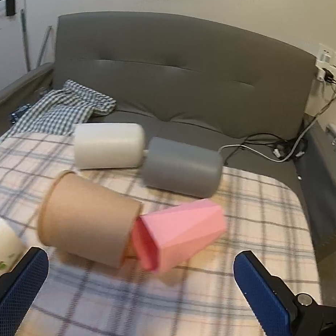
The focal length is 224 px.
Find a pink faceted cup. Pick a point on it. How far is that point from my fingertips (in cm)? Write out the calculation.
Where the fingertips would meet: pixel (144, 247), depth ≈ 12.9 cm
Pink faceted cup: pixel (182, 234), depth ≈ 20.9 cm
Forward = object depth − fingertip depth = 20.9 − 12.9 = 8.0 cm
Right of the fingertips ≈ 3.7 cm
Down from the fingertips ≈ 1.0 cm
Total distance = √(forward² + right² + down²) = √(8.0² + 3.7² + 1.0²) = 8.9 cm
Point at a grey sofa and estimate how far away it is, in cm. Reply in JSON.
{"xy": [178, 76], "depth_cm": 81.2}
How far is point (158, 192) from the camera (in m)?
0.327
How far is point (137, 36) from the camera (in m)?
0.761
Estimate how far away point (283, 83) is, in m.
0.684
